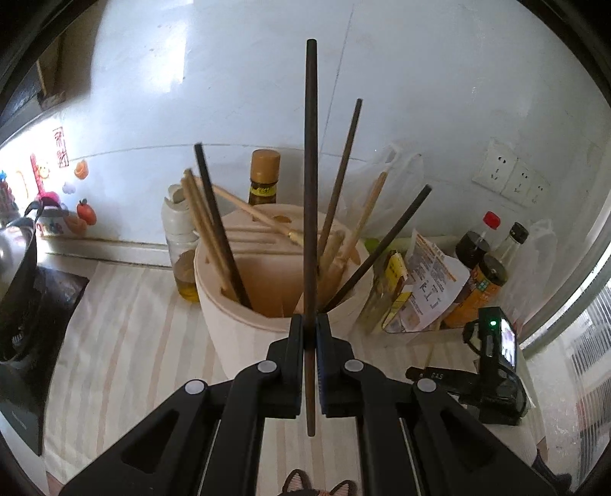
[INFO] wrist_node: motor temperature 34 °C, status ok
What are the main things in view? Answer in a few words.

Chopsticks, a utensil holder, bottles, packets, a wok, wall sockets, gripper jaws

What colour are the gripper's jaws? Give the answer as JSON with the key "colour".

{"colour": "black"}

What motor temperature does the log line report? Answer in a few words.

34 °C

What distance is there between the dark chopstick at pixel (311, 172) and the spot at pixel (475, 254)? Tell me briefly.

Close to 36.0 cm.

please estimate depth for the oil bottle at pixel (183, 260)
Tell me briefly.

About 29.0 cm.

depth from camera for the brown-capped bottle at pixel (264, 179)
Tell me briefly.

Close to 24.1 cm.

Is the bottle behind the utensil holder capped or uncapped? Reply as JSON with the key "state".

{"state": "capped"}

